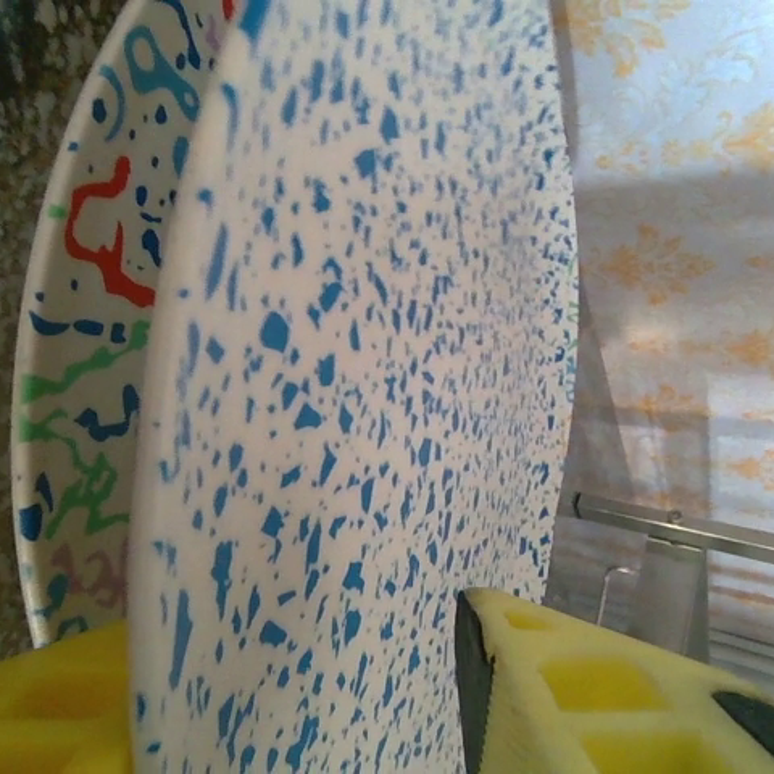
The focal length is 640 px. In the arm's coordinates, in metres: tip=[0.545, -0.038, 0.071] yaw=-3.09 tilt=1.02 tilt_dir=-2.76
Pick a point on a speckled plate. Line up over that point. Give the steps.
Speckled plate: pixel (100, 253)
Where the gripper would land: (209, 577)
Error right in the image ≈ -0.015 m
Error up in the image ≈ 0.055 m
Image right, in the arm's axes = (cos(yaw), sin(yaw)) = (cos(-3.09), sin(-3.09)) = (-0.999, -0.052)
Image up, in the arm's axes = (-sin(yaw), cos(yaw)) = (0.052, -0.999)
Move = error right × image right + error up × image up = -0.015 × (-0.999, -0.052) + 0.055 × (0.052, -0.999) = (0.018, -0.054) m
Goal = tip + move = (0.545, -0.038) + (0.018, -0.054) = (0.563, -0.092) m
Length of the move = √(0.018² + (-0.054)²) = 0.057 m
Lined up before the move (within 0.02 m)? 0.057 ≥ 0.02, so no
